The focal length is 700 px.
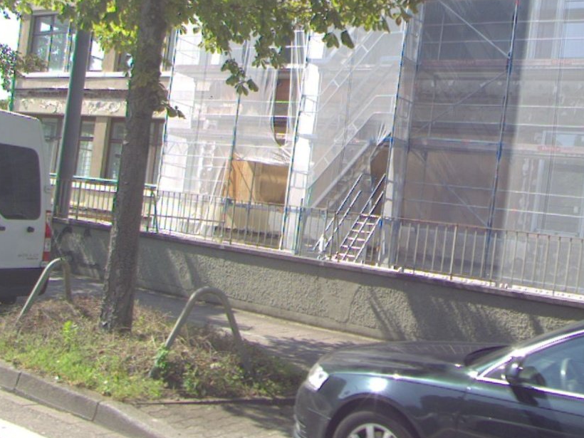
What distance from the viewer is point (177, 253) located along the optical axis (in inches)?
485

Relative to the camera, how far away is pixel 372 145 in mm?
18499

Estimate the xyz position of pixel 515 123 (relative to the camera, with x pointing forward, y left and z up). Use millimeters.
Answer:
(18133, -5974, 2463)

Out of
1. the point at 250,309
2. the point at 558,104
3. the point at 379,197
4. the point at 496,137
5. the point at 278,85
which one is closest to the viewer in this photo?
the point at 250,309

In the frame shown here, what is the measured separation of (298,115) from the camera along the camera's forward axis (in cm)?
1939

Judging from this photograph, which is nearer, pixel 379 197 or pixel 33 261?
pixel 33 261

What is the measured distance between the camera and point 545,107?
696 inches

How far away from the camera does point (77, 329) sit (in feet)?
22.4

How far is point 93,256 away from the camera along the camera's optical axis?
13698 millimetres

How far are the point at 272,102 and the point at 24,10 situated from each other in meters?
14.3

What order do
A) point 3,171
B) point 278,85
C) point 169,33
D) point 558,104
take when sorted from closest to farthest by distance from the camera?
1. point 169,33
2. point 3,171
3. point 558,104
4. point 278,85

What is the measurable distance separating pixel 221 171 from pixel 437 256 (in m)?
9.85

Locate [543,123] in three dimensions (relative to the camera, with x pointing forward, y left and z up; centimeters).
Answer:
(1762, -652, 240)

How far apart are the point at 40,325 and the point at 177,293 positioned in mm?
5224

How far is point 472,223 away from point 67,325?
13576 mm

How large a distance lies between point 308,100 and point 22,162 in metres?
11.3

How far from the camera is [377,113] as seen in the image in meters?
20.9

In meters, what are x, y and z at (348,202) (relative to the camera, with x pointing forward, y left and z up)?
(21.28, -1.76, 0.47)

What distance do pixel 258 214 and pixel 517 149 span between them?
31.5ft

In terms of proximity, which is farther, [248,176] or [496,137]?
[248,176]

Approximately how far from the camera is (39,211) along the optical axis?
29.9 feet

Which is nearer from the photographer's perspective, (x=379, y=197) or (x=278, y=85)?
(x=379, y=197)

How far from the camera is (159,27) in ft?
23.3
